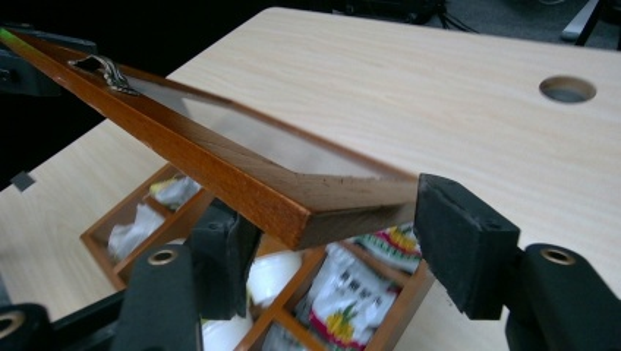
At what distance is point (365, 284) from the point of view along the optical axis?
20.5cm

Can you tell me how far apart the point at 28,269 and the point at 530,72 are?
60.2 cm

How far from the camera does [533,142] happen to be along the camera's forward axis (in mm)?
304

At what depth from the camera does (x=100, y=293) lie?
0.300 metres

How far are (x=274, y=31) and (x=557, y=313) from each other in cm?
60.9

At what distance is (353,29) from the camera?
521 mm

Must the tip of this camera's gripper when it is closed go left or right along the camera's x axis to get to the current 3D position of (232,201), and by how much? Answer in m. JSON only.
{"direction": "left", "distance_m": 0.027}

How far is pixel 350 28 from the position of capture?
1.724ft

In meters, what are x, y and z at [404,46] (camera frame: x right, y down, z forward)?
(0.137, -0.187, 0.457)

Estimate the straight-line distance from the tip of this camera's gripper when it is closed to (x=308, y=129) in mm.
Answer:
280

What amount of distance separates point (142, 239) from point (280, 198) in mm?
269

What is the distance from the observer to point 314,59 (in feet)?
1.599

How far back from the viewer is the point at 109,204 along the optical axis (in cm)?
37.8

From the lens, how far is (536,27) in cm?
135.0

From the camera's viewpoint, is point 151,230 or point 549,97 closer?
point 151,230

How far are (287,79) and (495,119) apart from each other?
0.275 m

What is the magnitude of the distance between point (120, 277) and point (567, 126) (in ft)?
1.389

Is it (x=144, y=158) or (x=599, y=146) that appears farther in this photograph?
(x=144, y=158)

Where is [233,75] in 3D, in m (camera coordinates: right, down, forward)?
(-0.122, -0.160, 0.507)

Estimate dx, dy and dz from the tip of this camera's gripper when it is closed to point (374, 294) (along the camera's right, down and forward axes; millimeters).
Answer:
(31, 69, 87)

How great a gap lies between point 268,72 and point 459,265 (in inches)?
18.25

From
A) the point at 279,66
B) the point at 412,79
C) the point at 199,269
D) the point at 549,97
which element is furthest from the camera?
the point at 279,66

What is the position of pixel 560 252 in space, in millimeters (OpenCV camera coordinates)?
(52, 16, 65)

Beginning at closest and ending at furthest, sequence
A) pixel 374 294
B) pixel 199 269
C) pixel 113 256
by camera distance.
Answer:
pixel 199 269, pixel 374 294, pixel 113 256

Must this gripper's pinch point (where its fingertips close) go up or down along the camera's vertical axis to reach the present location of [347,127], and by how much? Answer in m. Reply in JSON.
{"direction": "up", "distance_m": 0.062}

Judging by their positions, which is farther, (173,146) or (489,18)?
(489,18)

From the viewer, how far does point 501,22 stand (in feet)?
4.683
